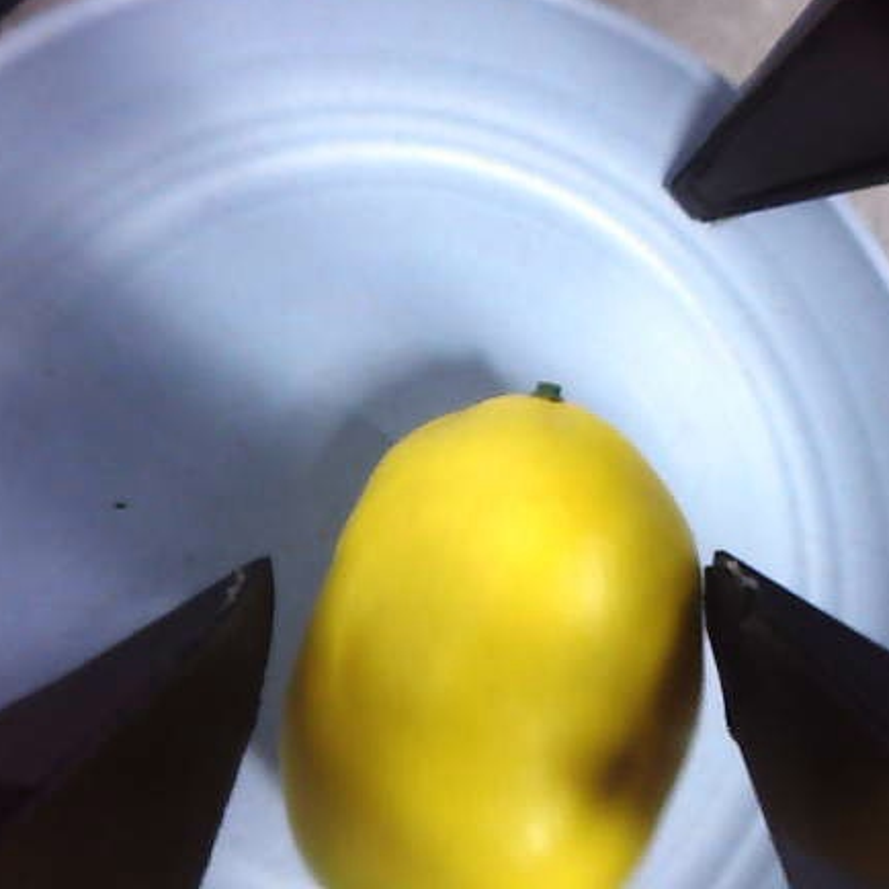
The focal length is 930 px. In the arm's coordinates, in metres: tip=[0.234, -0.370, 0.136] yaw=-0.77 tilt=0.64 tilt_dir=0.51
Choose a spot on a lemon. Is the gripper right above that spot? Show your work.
Lemon: at (498, 646)
Spot straight below the gripper: (492, 586)
Gap right in the picture ≈ -0.004 m
Gap up in the picture ≈ -0.008 m
Picture right, in the arm's axes = (cos(yaw), sin(yaw)) = (cos(-0.77), sin(-0.77)) = (0.718, -0.696)
Picture up, in the arm's axes = (-sin(yaw), cos(yaw)) = (0.696, 0.718)
Move = gap right × picture right + gap up × picture up = -0.004 × (0.718, -0.696) + (-0.008) × (0.696, 0.718) = (-0.008, -0.003) m
Goal = tip + move = (0.234, -0.370) + (-0.008, -0.003) = (0.226, -0.373) m
Length of the move = √((-0.008)² + (-0.003)²) = 0.009 m
Lined up (within 0.02 m)? 0.009 < 0.02, so yes
